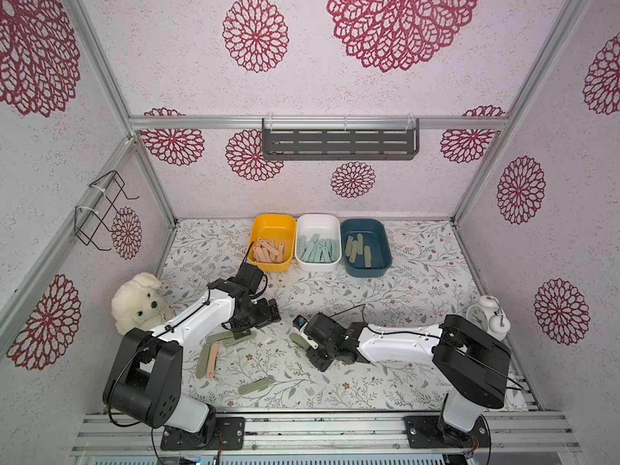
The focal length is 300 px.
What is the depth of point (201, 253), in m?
1.131
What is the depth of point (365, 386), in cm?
83.2
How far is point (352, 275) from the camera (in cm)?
105.8
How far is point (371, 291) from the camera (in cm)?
102.6
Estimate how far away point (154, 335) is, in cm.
46.9
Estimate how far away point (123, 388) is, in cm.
44.6
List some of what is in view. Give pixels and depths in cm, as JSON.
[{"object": "white plastic storage box", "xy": [327, 226], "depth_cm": 117.0}]
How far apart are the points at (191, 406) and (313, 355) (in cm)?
31.6
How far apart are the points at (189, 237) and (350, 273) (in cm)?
63.9
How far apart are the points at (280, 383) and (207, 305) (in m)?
0.399
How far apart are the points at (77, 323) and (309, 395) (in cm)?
62.5
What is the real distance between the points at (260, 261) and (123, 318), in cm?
46.0
